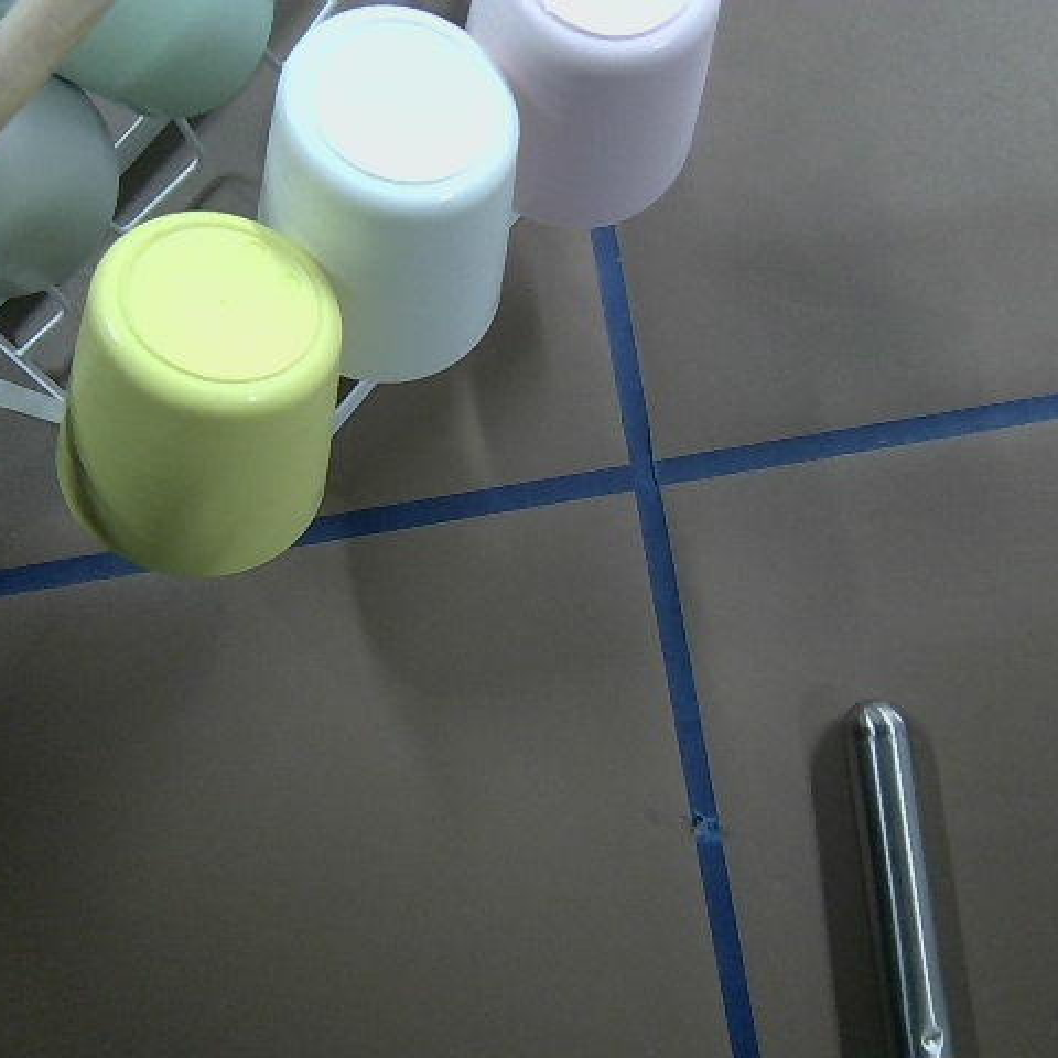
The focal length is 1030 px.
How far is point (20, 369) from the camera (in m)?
0.384
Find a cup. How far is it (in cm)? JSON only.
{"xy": [203, 384], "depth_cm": 23.1}
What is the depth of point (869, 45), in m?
0.399
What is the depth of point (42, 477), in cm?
38.3
